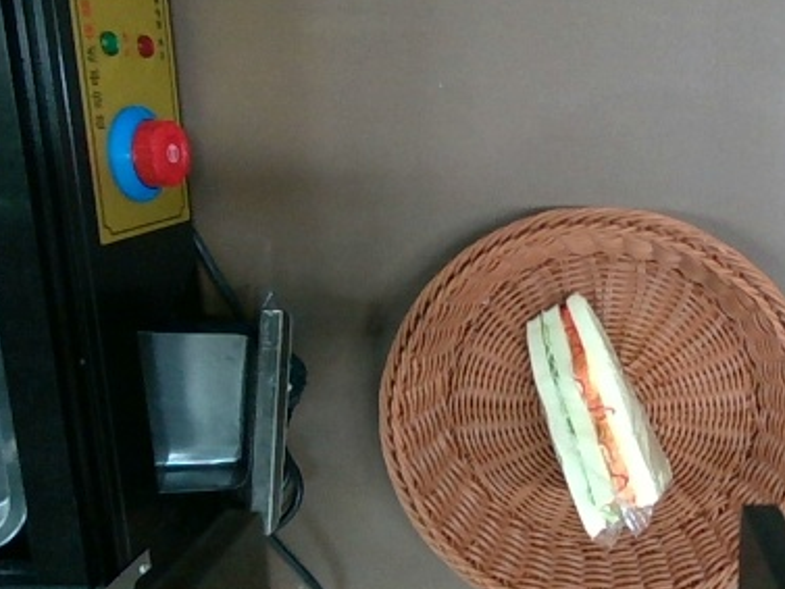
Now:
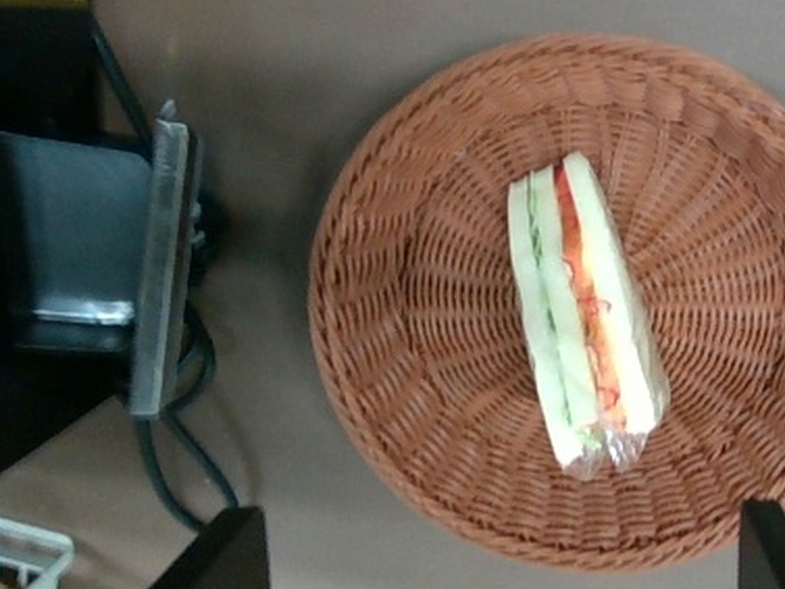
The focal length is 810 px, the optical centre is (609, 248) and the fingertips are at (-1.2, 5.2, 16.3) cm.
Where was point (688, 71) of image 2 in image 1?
[651, 229]
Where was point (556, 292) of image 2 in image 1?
[572, 404]
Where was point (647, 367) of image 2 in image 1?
[648, 454]
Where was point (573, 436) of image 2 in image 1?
[597, 513]
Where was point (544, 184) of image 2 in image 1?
[553, 320]
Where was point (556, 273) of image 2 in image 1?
[570, 389]
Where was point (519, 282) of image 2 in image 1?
[542, 397]
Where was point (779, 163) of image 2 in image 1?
[730, 286]
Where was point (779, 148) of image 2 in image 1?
[727, 277]
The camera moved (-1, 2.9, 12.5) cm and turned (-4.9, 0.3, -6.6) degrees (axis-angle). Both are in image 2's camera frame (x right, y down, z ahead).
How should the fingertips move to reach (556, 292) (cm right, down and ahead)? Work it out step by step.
Same point in image 1: (572, 404)
Lens distortion: small
Corrected for the turn = (572, 404) rotated by (4.9, -0.3, 6.6) degrees = (555, 328)
Parallax in y = 328 − 292 = 36 px
Pixels from centre = 328 − 248 = 80 px
Depth = (focal length × move down − pixels from centre × move ahead) / parallax = (810 × 2.9 − 80 × 12.5) / 36 = (2349 − 1000) / 36 = 1349 / 36 = 37.5 cm
Right of the camera = (x − centre x) × depth / focal length = (556 − 609) × 37.5 / 810 = -2.5 cm
Down from the camera = (y − centre y) × depth / focal length = (292 − 248) × 37.5 / 810 = 2.0 cm
Offset = (right, down, depth) − fingertips = (-2.5, 2.0, 37.5) − (-1.2, 5.2, 16.3) = (-1.3, -3.2, 21.2) cm
Is that point where the fingertips would close? no
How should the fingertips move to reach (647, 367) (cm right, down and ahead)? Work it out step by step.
Same point in image 1: (648, 454)
Lens distortion: small, but the point shifts too little to triangulate reliably
Depth by eye ≈ 37.1 cm
Right of the camera = (x − centre x) × depth / focal length = (647 − 609) × 37.1 / 810 = 1.7 cm
Down from the camera = (y − centre y) × depth / focal length = (367 − 248) × 37.1 / 810 = 5.5 cm
Offset = (right, down, depth) − fingertips = (1.7, 5.5, 37.1) − (-1.2, 5.2, 16.3) = (2.9, 0.3, 20.8) cm
Is that point where the fingertips would close? no
